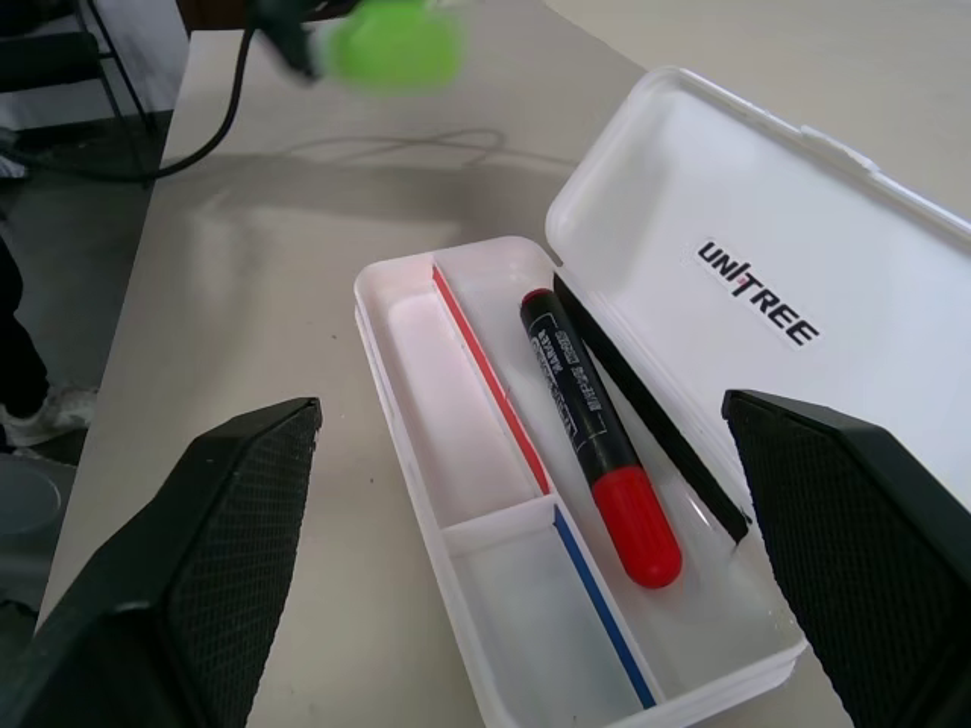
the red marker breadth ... 17mm
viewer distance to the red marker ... 191mm
